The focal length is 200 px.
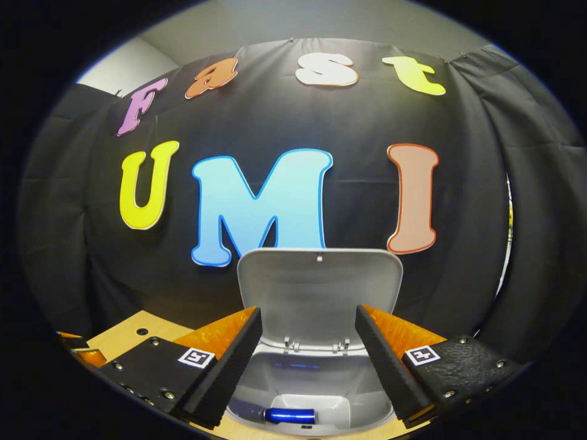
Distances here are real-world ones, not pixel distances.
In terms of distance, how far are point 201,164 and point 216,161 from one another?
0.048m

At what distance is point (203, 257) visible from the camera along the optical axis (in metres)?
0.445

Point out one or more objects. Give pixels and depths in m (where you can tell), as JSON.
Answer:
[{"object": "grey plastic bin", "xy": [312, 391]}, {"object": "upright lid", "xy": [319, 294], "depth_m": 0.191}]

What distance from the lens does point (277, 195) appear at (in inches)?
16.26

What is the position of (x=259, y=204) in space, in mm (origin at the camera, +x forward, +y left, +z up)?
(419, 74, 38)

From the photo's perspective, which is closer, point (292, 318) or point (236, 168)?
point (292, 318)

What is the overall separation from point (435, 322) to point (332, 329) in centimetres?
47.0

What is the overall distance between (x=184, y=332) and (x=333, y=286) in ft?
2.116

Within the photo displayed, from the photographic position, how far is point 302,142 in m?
0.416

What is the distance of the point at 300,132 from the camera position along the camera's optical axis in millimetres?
419

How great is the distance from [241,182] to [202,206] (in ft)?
0.395

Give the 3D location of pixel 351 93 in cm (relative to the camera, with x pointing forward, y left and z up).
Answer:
(40.9, -15.0, 39.2)

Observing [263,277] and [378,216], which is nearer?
[263,277]

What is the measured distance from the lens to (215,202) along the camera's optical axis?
17.24 inches

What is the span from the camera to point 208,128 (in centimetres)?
45.8

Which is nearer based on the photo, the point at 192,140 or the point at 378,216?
the point at 378,216

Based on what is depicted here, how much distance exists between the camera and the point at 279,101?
0.434 m

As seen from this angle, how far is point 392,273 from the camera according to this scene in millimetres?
175
